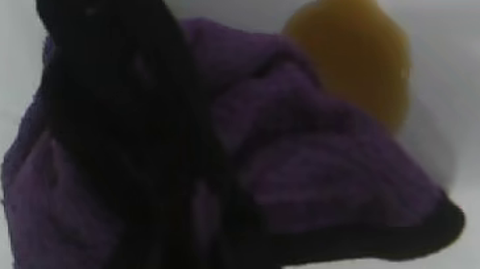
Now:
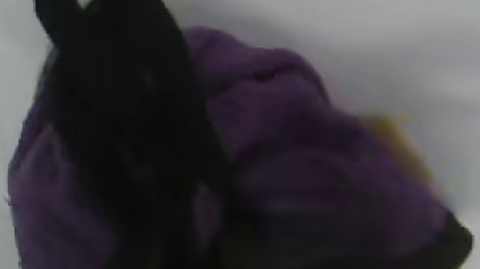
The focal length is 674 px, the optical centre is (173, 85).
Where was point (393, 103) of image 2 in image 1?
out of view
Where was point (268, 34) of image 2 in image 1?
out of view
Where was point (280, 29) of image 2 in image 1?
out of view
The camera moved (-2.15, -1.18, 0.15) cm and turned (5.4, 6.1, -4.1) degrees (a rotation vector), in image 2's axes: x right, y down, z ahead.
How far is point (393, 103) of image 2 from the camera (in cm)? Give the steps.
Match in image 1: out of view, so can't triangulate
Depth: about 15.8 cm
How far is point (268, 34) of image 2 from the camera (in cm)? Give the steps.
Match in image 1: out of view, so can't triangulate
Depth: about 16.6 cm
